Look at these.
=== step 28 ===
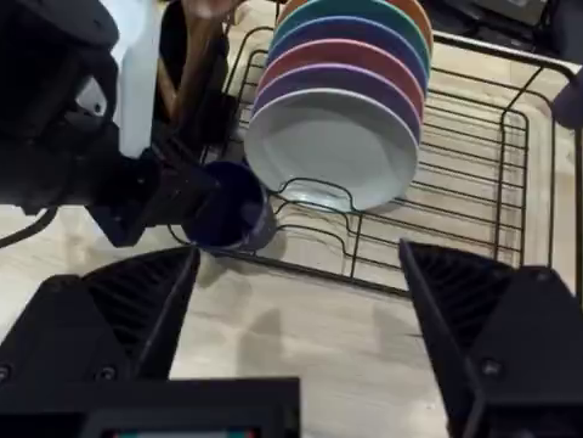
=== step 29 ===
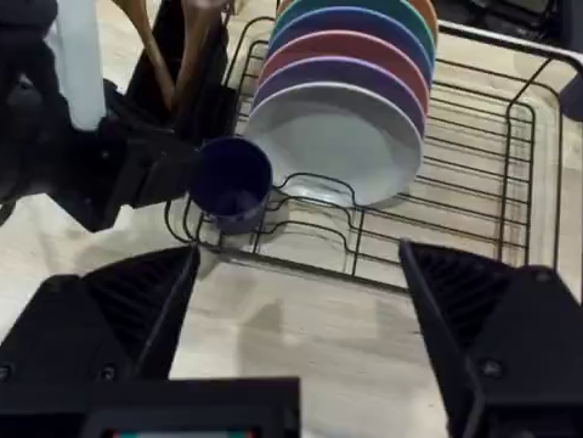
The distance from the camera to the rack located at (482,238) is 20 inches.
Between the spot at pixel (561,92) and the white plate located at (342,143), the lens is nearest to the white plate located at (342,143).
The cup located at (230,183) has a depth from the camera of 17 inches.
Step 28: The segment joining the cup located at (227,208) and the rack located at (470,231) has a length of 12 inches.
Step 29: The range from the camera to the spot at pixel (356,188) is 19 inches.
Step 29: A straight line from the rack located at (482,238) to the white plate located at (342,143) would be 8 inches long.
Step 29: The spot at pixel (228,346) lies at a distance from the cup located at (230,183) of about 7 inches.
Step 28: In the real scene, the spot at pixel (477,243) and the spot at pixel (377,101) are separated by 10 inches, point to point.
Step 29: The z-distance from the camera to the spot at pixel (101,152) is 10 inches.
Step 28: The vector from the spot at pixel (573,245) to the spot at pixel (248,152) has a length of 16 inches.
